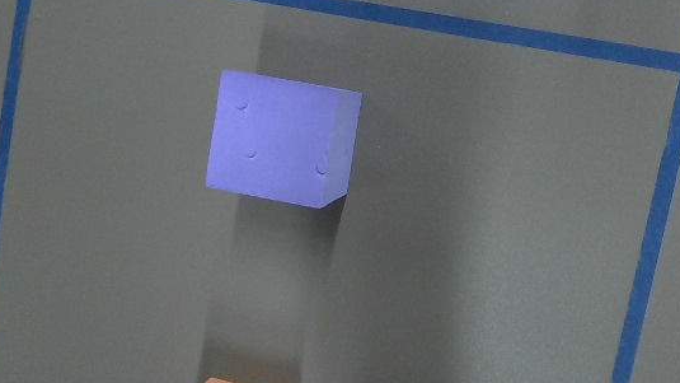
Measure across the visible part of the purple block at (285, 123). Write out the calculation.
Real size: about 5.9 cm
Endpoints: (272, 200), (293, 81)
Size in the image = sqrt((293 - 272)^2 + (200 - 81)^2) = 121 px
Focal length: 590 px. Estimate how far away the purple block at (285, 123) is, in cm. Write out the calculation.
Distance from the camera = focal length * real size / size in the image = 590 * 5.9 / 121 = 28.8 cm
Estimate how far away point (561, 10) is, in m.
0.32
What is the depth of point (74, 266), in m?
0.38
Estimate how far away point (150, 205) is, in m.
0.36
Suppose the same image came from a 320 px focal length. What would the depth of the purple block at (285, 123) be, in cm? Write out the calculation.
Distance from the camera = focal length * real size / size in the image = 320 * 5.9 / 121 = 15.6 cm
